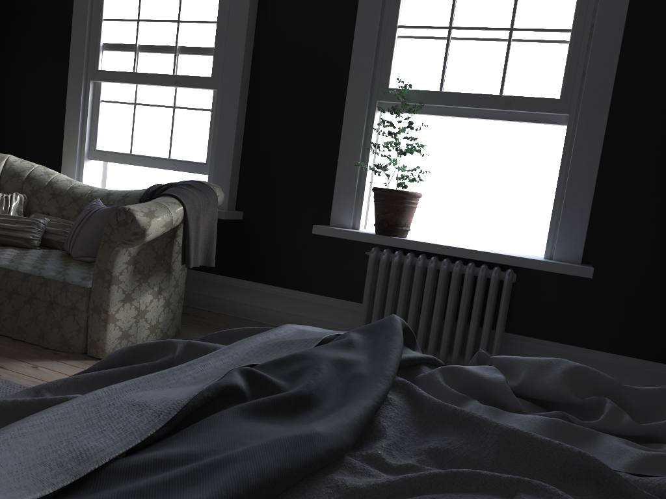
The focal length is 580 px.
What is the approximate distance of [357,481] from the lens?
1.01 meters

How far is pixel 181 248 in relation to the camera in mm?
3984

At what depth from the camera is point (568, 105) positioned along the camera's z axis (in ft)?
12.8

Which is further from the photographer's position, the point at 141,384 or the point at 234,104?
the point at 234,104

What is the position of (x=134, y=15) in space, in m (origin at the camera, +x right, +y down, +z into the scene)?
(-1.76, -2.18, 5.12)

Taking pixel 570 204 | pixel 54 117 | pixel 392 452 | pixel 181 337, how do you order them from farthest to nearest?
pixel 54 117 → pixel 181 337 → pixel 570 204 → pixel 392 452

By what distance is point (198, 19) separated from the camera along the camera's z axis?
16.0ft

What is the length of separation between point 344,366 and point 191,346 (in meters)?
0.47

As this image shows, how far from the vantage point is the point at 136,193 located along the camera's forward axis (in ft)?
15.0

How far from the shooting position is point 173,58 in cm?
500

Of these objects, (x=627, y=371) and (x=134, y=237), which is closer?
(x=134, y=237)

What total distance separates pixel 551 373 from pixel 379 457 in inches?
24.5

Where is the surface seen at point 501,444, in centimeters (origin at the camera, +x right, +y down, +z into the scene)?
(34, 37, 117)

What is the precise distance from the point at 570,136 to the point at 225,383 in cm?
341

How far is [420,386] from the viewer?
5.20 feet

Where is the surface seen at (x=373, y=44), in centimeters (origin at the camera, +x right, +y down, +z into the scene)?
(30, -162, 431)

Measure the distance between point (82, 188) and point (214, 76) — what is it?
4.76ft

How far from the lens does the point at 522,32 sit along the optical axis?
398 centimetres

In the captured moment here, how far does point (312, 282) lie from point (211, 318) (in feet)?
2.98

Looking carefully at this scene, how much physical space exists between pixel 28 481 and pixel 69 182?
15.1 feet

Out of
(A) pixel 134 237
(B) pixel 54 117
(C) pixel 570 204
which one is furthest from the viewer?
(B) pixel 54 117

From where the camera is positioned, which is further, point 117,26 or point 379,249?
point 117,26

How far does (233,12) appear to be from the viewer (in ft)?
15.4
